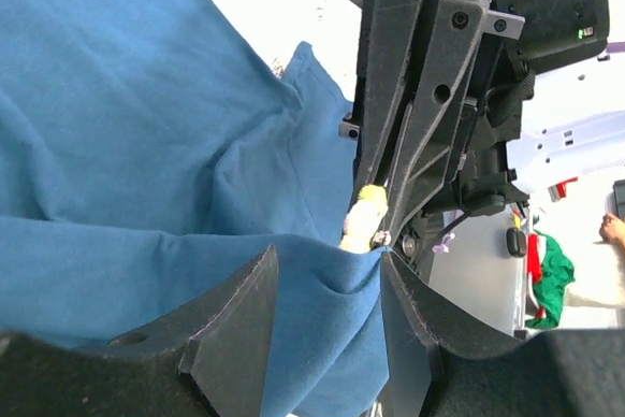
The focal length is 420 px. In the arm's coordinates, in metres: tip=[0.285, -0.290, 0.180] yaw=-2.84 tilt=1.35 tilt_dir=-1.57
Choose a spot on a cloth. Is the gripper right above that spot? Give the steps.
Cloth: pixel (161, 158)
Where the gripper would land: (141, 290)
Offset right in the image ≈ 0.015 m
Offset up in the image ≈ 0.091 m
Image right, in the arm's axes = (cos(yaw), sin(yaw)) = (cos(-2.84), sin(-2.84)) = (-0.955, -0.297)
Image up, in the arm's axes = (-sin(yaw), cos(yaw)) = (0.297, -0.955)
Move = offset right · image right + offset up · image up = 0.015 · (-0.955, -0.297) + 0.091 · (0.297, -0.955) = (0.013, -0.091) m
New position = tip + move = (0.285, -0.290) + (0.013, -0.091) = (0.298, -0.381) m
Distance to move = √(0.013² + (-0.091)²) = 0.092 m
Lined up (within 0.02 m)? 0.092 ≥ 0.02, so no
